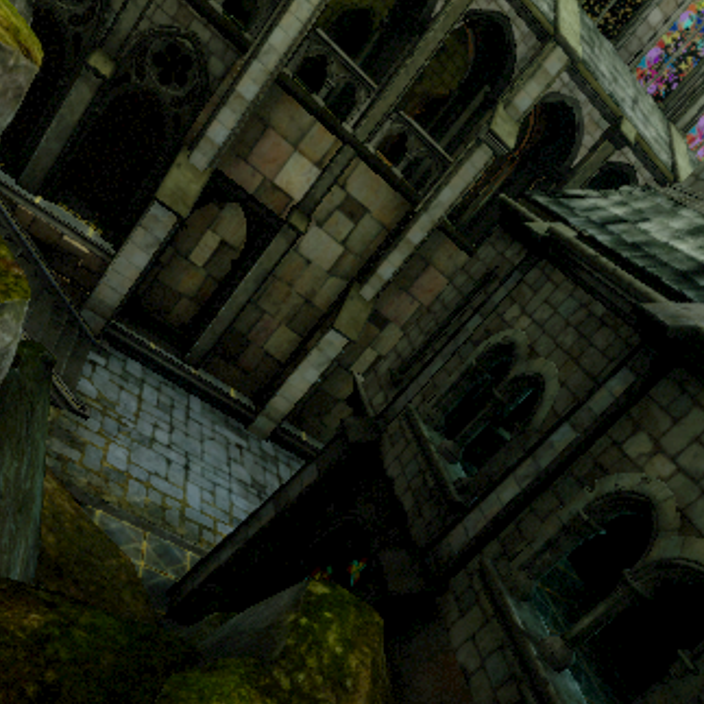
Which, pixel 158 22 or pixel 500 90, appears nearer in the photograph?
pixel 158 22

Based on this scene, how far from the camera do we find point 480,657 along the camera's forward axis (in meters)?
7.30

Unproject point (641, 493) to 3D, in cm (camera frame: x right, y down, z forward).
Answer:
(296, 147, 696)

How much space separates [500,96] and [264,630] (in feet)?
62.9

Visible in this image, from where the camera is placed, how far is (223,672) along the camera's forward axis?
4003mm

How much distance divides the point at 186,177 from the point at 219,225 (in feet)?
5.90

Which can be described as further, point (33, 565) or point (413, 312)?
point (413, 312)

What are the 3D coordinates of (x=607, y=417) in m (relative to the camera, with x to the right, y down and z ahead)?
(2.86, 0.77, 7.78)

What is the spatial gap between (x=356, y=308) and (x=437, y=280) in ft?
9.39

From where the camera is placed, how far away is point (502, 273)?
11913mm

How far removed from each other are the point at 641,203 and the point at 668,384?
4849mm

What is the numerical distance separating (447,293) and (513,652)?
24.5 feet

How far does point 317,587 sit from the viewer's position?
4981mm

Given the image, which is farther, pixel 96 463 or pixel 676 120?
pixel 676 120

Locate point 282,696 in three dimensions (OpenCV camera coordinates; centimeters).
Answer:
(-44, 216, 408)

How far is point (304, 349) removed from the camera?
72.9ft

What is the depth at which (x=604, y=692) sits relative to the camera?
976 centimetres

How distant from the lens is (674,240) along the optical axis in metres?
9.96

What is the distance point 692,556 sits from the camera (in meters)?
6.11

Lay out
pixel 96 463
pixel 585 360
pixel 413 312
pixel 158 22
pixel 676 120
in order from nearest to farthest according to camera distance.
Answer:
pixel 585 360, pixel 96 463, pixel 158 22, pixel 413 312, pixel 676 120

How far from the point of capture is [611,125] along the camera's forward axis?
21.8 meters

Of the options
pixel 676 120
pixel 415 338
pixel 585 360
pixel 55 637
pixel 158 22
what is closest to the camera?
pixel 55 637

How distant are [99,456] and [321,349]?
796 cm
